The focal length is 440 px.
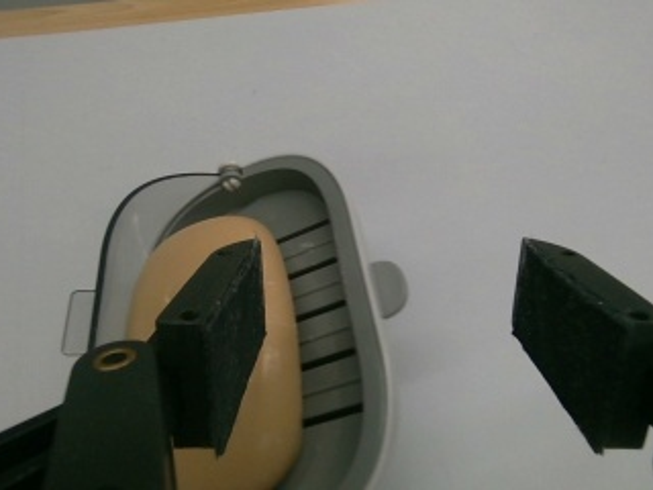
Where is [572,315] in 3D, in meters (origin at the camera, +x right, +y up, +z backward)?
(0.044, -0.013, -0.077)

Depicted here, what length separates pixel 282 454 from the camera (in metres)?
0.128

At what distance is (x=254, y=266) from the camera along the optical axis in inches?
3.63

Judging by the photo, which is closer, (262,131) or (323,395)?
(323,395)

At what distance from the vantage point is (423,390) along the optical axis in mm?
175

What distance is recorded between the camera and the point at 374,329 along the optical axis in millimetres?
140

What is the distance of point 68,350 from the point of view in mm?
180

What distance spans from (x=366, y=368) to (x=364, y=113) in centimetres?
17.7

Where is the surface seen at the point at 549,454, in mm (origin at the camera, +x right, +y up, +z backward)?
(84, -79, -162)

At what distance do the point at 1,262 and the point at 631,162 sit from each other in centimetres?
33.2

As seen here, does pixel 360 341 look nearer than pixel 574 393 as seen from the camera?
No

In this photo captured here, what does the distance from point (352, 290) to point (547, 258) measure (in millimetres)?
74

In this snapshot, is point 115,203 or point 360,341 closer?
point 360,341

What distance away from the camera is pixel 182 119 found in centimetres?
25.9

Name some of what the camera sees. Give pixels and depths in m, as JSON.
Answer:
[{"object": "grey soap dish", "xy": [352, 239], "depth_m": 0.157}]

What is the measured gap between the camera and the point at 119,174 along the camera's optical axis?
23.3 cm

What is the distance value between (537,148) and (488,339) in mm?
131

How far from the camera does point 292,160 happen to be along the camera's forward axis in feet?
0.593
